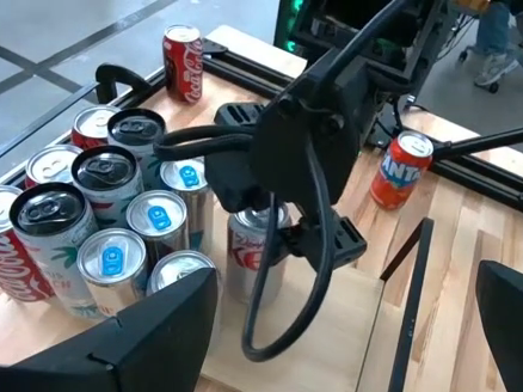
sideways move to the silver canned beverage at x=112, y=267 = left: 6.3 inches
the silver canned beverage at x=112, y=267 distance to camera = 12.2 inches
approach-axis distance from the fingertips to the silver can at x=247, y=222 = 9.1 inches
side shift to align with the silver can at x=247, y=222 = left: 2.3 inches
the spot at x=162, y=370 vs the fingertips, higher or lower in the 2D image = lower
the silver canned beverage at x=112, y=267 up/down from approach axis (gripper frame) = down: 3.4 inches
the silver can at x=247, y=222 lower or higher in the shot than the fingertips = higher
